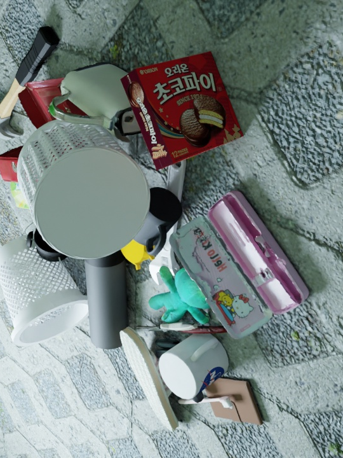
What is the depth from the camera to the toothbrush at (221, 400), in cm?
112.7
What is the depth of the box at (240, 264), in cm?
91.4
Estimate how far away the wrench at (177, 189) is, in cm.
103.3
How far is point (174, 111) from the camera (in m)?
0.81
